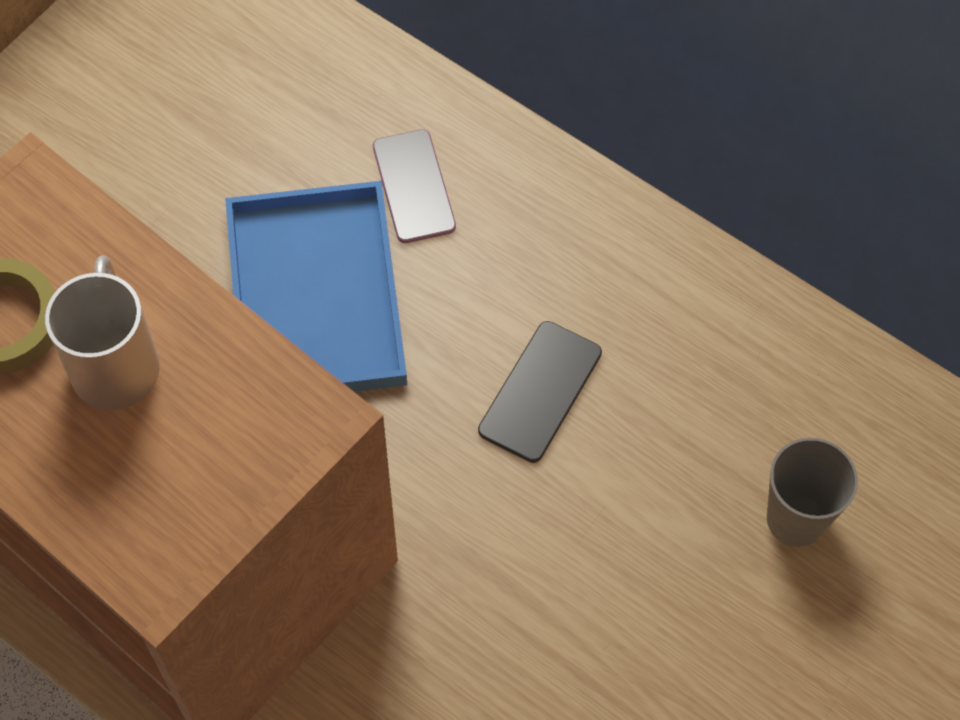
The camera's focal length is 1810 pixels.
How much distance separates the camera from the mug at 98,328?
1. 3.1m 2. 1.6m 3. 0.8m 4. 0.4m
2.
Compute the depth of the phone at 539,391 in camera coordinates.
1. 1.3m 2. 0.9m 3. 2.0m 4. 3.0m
3.
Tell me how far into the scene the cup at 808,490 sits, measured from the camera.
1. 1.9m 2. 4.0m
1.
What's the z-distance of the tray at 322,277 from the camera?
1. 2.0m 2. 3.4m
1.
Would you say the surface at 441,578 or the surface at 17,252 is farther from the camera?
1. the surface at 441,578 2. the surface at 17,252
1.
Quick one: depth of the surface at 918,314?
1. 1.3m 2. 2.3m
2.
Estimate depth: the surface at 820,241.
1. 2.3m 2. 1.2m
1.
